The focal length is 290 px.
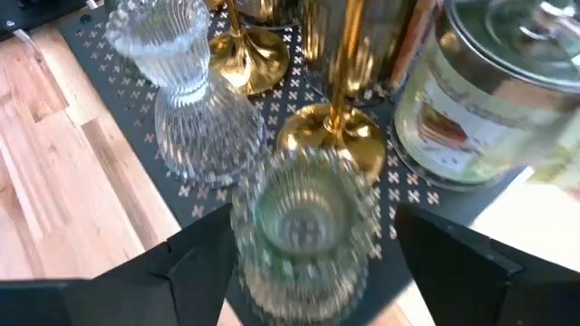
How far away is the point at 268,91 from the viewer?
8.18 inches

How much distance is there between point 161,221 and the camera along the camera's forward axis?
1.011 feet

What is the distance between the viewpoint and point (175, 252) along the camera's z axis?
0.220 ft

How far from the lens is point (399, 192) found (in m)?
0.173

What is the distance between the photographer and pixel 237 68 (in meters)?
0.200

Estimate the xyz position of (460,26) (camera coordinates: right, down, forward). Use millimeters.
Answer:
(64, -53, 112)

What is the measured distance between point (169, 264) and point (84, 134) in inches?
15.05

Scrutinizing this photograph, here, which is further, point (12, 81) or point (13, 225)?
point (12, 81)

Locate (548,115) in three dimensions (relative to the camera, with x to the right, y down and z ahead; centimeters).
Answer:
(9.1, -1.8, 10.5)

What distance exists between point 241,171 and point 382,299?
0.346 feet

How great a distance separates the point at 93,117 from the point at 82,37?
16.0cm

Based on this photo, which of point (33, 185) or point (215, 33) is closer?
point (215, 33)

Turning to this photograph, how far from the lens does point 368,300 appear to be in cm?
14.8

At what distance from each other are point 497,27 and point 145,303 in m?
0.145

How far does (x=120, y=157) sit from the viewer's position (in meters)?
0.343

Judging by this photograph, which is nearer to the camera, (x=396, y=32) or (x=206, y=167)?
(x=396, y=32)

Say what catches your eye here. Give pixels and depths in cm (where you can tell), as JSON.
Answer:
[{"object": "printed tin", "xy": [471, 100], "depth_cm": 11.7}, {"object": "slim brass stick", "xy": [335, 127], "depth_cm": 16.5}, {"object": "ribbed glass holder", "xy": [304, 230]}]

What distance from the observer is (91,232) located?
305 mm
